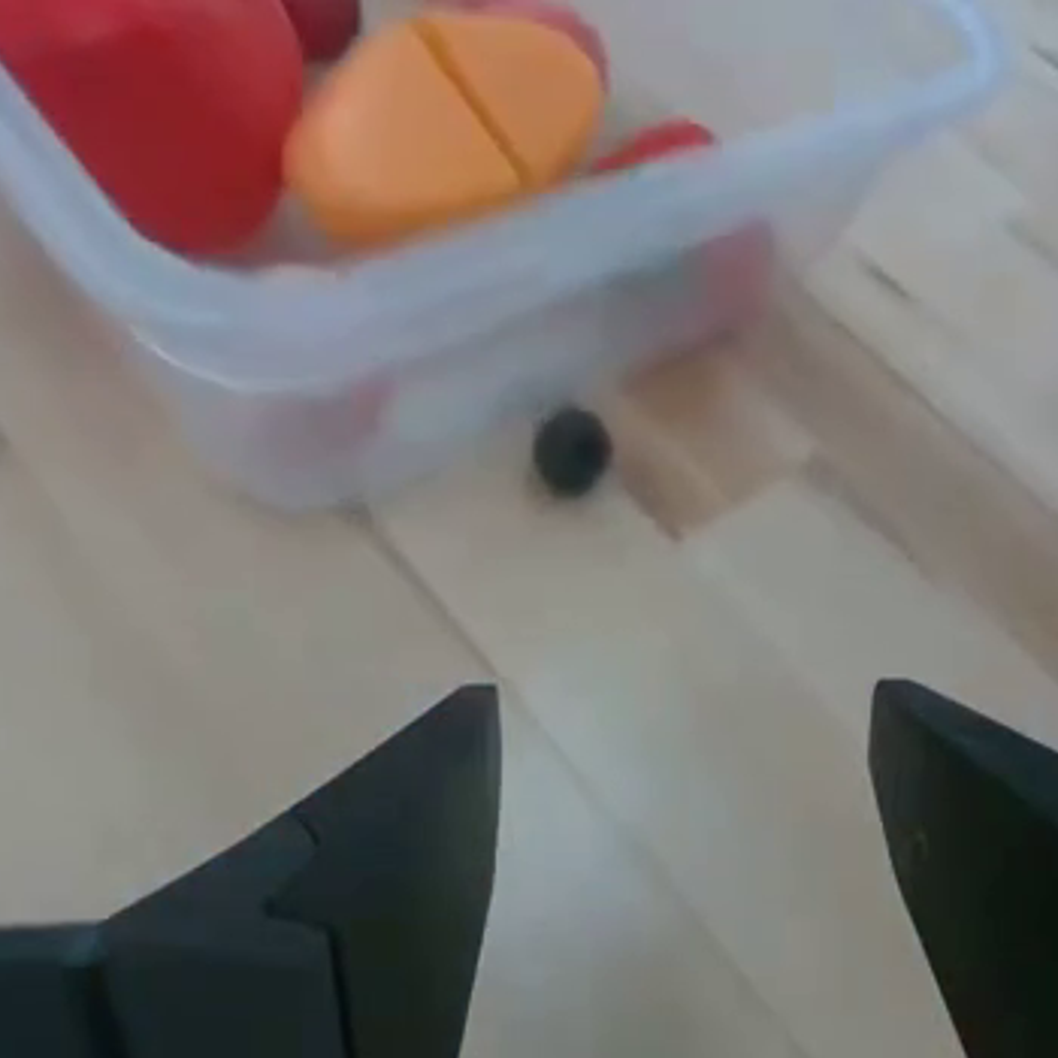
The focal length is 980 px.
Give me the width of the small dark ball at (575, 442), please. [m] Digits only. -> 0.016
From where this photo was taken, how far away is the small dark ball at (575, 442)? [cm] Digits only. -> 18.6
